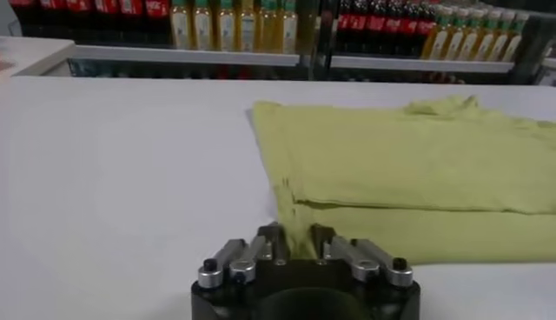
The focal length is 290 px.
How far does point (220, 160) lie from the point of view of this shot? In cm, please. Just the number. 31.6
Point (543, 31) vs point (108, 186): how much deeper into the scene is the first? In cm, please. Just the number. 89.5
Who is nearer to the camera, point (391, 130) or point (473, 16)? point (391, 130)
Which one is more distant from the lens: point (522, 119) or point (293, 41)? point (293, 41)
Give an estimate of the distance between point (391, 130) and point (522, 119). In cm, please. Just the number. 26.6
